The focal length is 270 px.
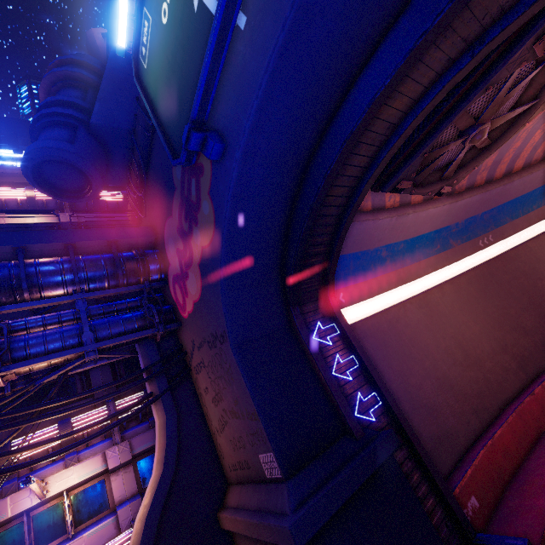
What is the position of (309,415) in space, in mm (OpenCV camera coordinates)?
(1146, 4439, 8430)

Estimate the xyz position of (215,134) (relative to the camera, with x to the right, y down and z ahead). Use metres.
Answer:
(-1.49, -3.62, 7.17)

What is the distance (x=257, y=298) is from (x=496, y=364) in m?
13.5

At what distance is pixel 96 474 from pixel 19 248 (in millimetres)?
9504

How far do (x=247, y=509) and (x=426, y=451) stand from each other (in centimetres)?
619

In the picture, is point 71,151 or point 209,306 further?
point 71,151

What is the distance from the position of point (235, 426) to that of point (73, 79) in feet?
53.9

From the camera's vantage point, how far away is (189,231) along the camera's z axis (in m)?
9.82

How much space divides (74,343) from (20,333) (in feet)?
7.07

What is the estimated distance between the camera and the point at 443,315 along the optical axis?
585 inches

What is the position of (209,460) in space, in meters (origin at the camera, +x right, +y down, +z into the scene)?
(-2.41, 7.23, 10.49)

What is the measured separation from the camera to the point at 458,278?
16562 millimetres

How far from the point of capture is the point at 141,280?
12273mm

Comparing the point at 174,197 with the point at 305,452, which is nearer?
the point at 305,452

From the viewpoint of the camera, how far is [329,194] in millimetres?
9031

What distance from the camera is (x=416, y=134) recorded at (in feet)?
28.5

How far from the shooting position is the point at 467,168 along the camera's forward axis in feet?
39.0

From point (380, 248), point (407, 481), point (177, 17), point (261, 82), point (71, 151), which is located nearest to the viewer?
point (261, 82)

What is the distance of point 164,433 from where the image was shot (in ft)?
33.3

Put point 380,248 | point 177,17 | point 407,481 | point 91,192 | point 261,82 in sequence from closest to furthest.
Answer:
point 261,82, point 177,17, point 407,481, point 91,192, point 380,248

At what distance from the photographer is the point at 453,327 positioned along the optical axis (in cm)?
1460

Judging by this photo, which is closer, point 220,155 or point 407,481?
point 220,155

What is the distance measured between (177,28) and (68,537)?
17.3 m
